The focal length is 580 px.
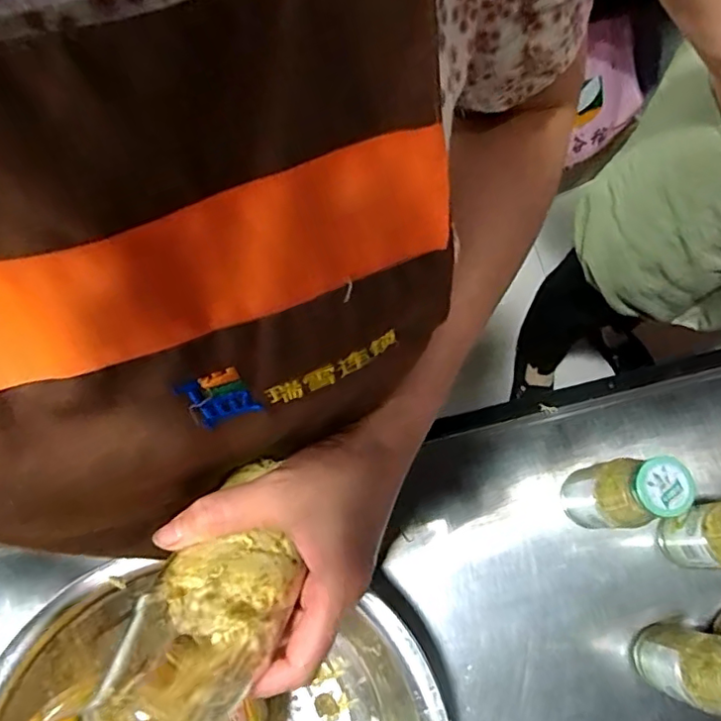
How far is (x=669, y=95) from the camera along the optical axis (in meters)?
0.679

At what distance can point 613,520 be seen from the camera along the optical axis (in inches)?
20.29

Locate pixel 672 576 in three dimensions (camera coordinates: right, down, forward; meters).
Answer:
(0.343, 0.238, 0.603)

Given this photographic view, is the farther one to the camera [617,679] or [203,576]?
[617,679]

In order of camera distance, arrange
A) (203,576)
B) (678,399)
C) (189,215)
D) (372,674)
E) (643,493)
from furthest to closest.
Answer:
(678,399) > (372,674) > (643,493) > (203,576) > (189,215)

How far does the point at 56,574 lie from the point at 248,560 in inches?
17.04

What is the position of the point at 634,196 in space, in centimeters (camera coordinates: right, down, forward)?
(36.2, -21.4, 76.7)

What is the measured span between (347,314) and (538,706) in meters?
0.555

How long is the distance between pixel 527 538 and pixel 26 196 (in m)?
0.586

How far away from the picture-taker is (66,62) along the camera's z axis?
127 millimetres

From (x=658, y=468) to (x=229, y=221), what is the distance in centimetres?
43.4

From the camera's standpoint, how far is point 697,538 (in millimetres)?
528

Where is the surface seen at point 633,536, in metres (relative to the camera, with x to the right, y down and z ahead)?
(0.303, 0.195, 0.614)

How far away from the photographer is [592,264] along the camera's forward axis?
0.896 metres

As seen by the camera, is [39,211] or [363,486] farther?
[363,486]

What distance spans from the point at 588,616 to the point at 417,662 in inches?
8.89

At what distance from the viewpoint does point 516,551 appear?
60.5cm

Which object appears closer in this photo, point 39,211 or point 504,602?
point 39,211

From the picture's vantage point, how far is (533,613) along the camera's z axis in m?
0.573

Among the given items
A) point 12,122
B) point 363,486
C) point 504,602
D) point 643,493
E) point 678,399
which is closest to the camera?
point 12,122

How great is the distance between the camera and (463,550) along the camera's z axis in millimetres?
614

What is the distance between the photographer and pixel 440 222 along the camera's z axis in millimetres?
185

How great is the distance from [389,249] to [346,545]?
154mm
